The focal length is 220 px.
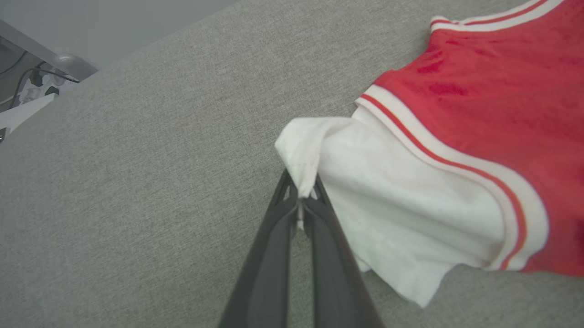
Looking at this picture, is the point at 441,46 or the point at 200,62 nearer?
the point at 441,46

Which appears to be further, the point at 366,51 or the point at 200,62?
the point at 200,62

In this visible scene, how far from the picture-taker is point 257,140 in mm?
153

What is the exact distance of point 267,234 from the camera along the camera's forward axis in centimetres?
6.7

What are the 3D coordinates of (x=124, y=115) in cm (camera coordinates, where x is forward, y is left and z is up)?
(18.0, 13.7, 3.4)

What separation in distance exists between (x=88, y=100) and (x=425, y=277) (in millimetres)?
294

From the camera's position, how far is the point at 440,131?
0.131 m

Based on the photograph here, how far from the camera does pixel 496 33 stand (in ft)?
0.482

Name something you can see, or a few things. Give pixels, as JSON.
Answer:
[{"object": "white sleeve", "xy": [410, 205]}]

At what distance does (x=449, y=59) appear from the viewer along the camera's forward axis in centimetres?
14.6

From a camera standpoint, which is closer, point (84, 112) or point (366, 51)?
point (366, 51)

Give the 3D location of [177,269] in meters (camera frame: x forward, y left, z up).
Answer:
(0.138, 0.072, -0.071)

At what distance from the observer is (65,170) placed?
0.571 feet

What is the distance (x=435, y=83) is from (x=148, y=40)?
0.489 meters

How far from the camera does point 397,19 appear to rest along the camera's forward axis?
168 millimetres

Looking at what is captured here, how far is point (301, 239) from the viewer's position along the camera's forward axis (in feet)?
0.429

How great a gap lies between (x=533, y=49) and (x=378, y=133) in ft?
0.399

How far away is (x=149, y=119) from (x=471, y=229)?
21.9 cm
